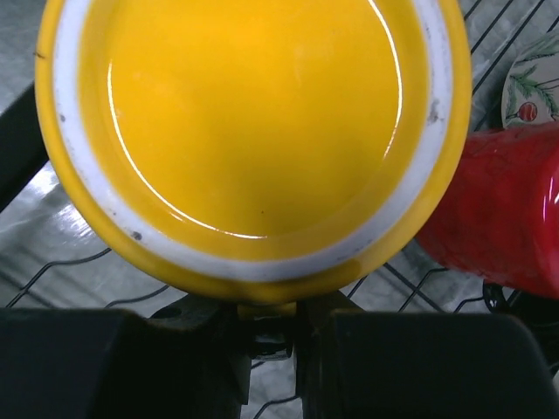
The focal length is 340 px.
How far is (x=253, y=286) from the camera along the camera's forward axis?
68 millimetres

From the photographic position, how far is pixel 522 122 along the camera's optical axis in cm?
20.8

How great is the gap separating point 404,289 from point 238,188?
0.192m

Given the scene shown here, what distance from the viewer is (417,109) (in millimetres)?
72

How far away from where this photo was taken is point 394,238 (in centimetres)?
6.7

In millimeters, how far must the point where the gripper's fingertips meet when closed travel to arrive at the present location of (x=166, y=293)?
90

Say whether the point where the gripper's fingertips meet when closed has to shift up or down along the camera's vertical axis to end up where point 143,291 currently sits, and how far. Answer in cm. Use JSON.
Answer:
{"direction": "down", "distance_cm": 3.0}

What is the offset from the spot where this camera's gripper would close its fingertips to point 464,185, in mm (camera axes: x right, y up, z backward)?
(95, 30, -23)

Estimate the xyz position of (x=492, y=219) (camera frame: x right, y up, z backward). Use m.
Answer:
(0.094, -0.005, -0.156)

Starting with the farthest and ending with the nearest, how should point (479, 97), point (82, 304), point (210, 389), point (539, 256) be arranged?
point (479, 97), point (82, 304), point (539, 256), point (210, 389)

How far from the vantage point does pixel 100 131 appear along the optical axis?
6.5cm

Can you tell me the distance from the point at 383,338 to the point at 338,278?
1.41 inches

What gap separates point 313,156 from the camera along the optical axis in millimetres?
74

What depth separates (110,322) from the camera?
3.4cm

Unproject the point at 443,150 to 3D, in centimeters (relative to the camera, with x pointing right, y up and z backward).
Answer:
(3.2, 1.2, -7.0)

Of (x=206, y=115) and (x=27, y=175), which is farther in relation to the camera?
(x=27, y=175)

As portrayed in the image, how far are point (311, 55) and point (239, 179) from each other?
0.101 feet

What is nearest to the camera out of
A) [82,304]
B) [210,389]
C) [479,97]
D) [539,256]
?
[210,389]

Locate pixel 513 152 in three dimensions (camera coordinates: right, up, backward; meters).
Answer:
(0.103, 0.025, -0.155)

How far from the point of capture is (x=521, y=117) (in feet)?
0.682

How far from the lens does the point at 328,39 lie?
0.073 m

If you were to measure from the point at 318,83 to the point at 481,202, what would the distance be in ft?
0.407

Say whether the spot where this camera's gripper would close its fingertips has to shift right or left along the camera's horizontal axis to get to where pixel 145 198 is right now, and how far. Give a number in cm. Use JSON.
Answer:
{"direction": "left", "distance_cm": 2.2}

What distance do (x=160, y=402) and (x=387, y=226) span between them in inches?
1.87

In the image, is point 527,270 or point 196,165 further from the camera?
point 527,270

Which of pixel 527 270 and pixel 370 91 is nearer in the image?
pixel 370 91

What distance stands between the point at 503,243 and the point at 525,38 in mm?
178
